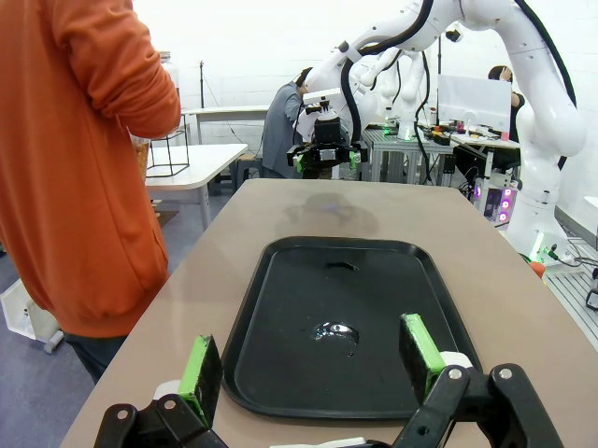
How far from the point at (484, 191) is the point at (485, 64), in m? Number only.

1.882

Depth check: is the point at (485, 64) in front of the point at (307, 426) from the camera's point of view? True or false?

false

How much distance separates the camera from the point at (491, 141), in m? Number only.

2.214

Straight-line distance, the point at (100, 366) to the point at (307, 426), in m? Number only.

0.439

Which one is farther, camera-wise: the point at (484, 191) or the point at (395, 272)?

point at (484, 191)

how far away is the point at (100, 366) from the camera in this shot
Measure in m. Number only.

0.494

